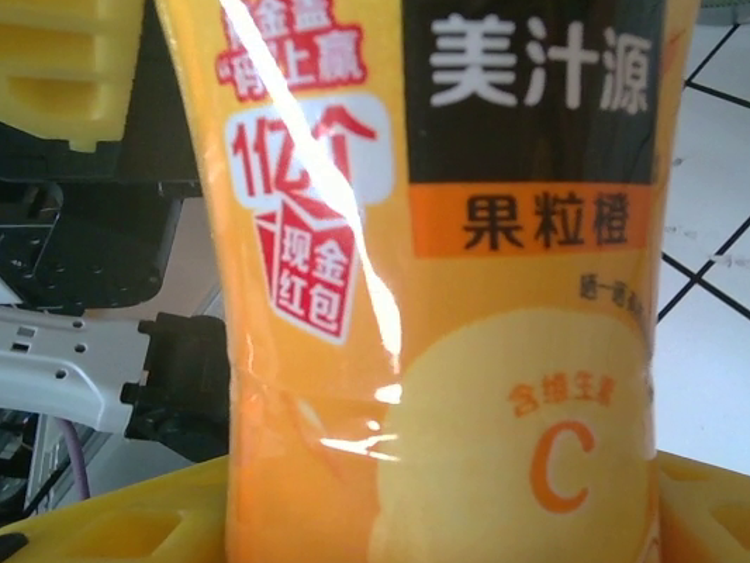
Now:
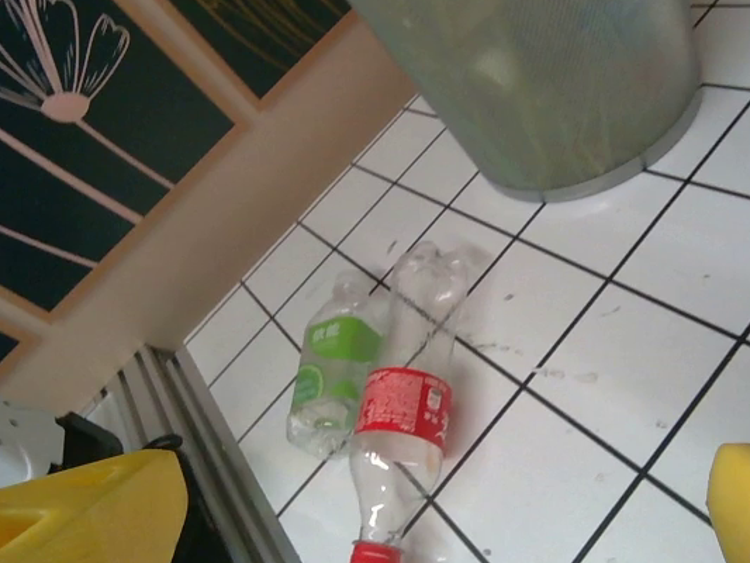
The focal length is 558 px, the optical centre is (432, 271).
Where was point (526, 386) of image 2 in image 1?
[701, 278]
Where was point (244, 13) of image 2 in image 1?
out of view
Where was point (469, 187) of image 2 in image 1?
hidden
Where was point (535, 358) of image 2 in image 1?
[715, 243]
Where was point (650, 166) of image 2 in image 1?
out of view
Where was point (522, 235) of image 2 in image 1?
[700, 80]
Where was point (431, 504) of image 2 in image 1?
hidden
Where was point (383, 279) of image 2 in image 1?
hidden
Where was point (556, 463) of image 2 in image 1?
[742, 379]
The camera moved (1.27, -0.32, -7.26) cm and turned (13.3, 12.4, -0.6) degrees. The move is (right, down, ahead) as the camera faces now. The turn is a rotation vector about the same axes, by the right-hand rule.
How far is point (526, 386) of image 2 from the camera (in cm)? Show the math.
In image 1: (701, 278)
Lens distortion: small
With the camera's turn undone = (701, 278) rotated by (-13.3, -12.4, 0.6) degrees = (569, 407)
Shift in x = 569 - 526 = 43 px
Pixels from centre = 569 - 432 = 137 px
Depth = (focal length * move right - pixels from centre * move ahead) / shift = (558 * 1.27 - 137 * (-7.26)) / 43 = (708.66 - (-994.62)) / 43 = 1703.28 / 43 = 39.6 cm
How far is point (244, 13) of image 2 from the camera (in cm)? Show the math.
In image 1: out of view, so can't triangulate
Depth: about 64.8 cm
